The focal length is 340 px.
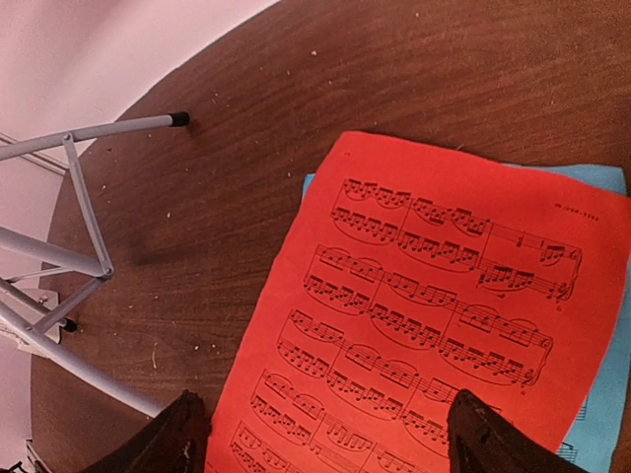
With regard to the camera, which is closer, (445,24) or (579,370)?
(579,370)

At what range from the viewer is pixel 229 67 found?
37.3 cm

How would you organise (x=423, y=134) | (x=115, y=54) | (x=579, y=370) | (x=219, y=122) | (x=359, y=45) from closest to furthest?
(x=579, y=370) < (x=423, y=134) < (x=359, y=45) < (x=219, y=122) < (x=115, y=54)

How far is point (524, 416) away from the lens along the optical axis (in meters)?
0.129

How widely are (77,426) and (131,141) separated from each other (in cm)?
45.4

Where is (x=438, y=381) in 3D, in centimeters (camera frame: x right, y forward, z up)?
(6.3, 15.9, -7.8)

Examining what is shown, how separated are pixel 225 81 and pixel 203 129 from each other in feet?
0.228

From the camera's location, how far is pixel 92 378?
0.605 ft

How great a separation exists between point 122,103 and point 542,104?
27.06 inches

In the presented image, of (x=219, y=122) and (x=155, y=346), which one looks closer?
(x=155, y=346)

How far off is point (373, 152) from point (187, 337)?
0.213 meters

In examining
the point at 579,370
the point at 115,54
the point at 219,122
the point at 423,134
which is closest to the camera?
the point at 579,370

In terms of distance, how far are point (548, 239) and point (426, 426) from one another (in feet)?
0.388

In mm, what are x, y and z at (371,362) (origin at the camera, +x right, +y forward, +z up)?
(29, 180, -73)

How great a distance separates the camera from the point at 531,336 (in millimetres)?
140

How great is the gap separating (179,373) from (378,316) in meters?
0.187

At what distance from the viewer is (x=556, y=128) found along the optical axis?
0.532 ft

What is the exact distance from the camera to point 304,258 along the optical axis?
0.720 feet

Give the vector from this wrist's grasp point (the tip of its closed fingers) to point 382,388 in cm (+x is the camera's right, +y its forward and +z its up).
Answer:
(3.3, 8.0, -3.2)

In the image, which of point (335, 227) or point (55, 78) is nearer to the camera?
point (335, 227)

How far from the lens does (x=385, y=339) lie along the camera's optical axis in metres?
0.180

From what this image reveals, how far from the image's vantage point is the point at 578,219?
0.456 ft

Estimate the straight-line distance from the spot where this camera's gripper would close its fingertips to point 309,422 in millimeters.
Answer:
112

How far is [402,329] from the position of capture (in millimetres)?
177

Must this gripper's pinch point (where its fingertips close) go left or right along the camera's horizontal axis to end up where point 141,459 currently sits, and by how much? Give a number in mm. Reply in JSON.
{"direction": "left", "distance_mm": 41}

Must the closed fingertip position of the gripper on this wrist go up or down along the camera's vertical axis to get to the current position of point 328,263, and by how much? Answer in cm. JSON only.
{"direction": "up", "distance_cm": 3.6}

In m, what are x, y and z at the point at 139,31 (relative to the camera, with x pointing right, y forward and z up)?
(-0.289, 0.412, 0.326)
